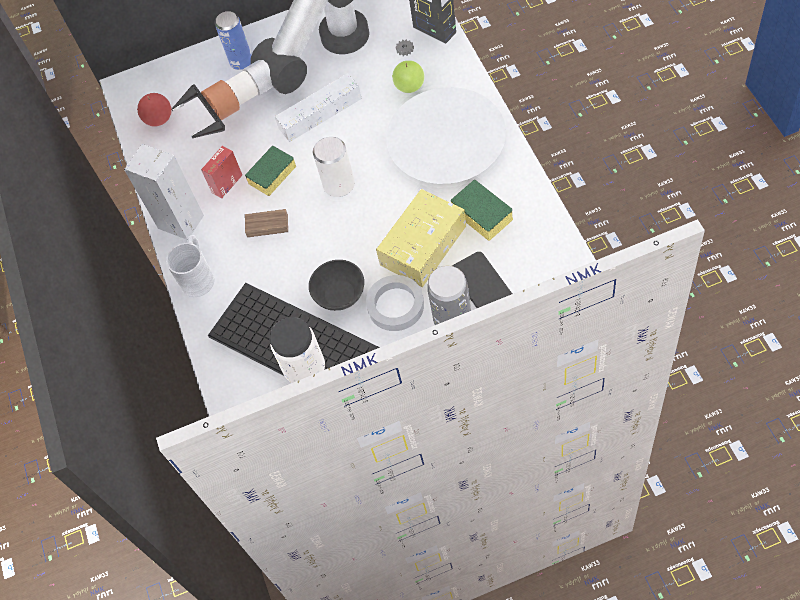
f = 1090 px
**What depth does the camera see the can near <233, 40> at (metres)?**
Around 2.32 meters.

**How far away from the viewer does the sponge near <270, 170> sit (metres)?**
Around 2.22 meters.

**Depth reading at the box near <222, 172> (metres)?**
Around 2.19 meters.

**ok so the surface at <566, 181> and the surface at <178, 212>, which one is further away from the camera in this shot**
The surface at <566, 181>.

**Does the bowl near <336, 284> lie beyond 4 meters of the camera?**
No.

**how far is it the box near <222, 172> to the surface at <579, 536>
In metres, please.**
Around 1.21 meters.

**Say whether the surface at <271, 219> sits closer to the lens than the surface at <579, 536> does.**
Yes.

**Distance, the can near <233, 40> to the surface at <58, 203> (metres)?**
Around 0.54 meters.

